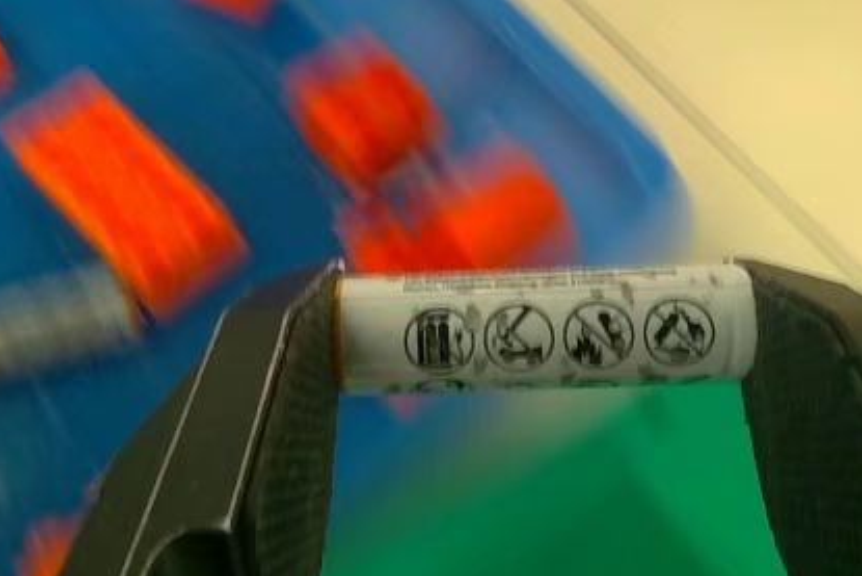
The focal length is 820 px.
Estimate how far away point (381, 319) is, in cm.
9.1
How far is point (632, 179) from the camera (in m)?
0.259
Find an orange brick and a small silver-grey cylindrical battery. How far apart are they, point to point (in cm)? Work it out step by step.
Orange brick: pixel (156, 225), depth ≈ 22.8 cm
Small silver-grey cylindrical battery: pixel (21, 329), depth ≈ 21.2 cm
Offset in the image plane ≈ 4.1 cm
Depth offset = 22.8 − 21.2 = 1.6 cm
Straight-line distance = √(offset in the image plane² + depth offset²) = √(4.1² + 1.6²) = 4.4 cm
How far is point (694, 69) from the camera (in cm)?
29.2
